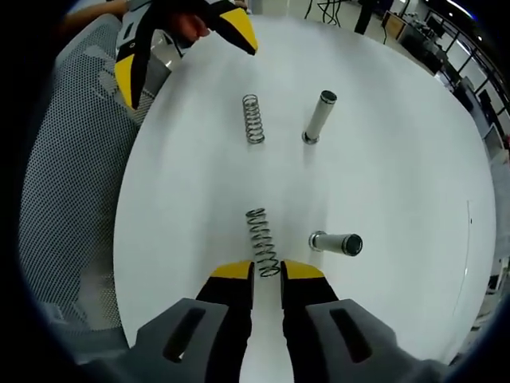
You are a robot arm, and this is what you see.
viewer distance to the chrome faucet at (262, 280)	chrome faucet not found
pixel of the spring	(262, 243)
